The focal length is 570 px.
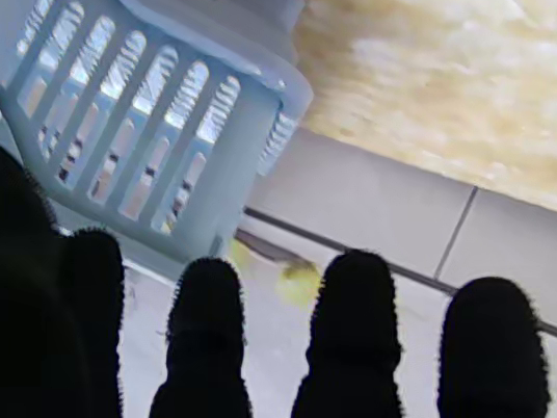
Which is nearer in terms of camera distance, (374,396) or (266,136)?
(374,396)

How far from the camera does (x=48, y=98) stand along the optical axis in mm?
320

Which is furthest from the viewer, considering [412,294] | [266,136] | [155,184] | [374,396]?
[412,294]

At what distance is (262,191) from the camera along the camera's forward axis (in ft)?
1.98

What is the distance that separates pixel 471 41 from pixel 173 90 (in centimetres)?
17.1

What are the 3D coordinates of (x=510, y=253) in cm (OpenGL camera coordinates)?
(20.5, -4.2, -53.4)

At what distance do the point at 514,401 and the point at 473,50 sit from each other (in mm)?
288

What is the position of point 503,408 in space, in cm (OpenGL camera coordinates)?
(4.0, -3.6, -10.5)

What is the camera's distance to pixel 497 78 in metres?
0.37

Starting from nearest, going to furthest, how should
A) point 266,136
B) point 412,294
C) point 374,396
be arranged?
point 374,396
point 266,136
point 412,294

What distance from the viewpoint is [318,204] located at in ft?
1.92

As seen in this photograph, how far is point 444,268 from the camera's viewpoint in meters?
0.54

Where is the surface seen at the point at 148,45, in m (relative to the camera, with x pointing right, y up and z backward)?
(-0.077, 0.095, -0.338)

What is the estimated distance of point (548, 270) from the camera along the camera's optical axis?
524 millimetres

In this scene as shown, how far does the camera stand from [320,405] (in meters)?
0.11

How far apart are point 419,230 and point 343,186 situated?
85mm

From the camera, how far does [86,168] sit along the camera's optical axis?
1.032 ft

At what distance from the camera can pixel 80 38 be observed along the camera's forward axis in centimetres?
33.3

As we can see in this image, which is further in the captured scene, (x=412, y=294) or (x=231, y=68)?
(x=412, y=294)

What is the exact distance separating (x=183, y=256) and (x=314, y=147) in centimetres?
31.1

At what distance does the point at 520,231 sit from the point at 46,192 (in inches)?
16.32

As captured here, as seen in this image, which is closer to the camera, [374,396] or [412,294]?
[374,396]

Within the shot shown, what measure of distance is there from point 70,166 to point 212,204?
0.08 m
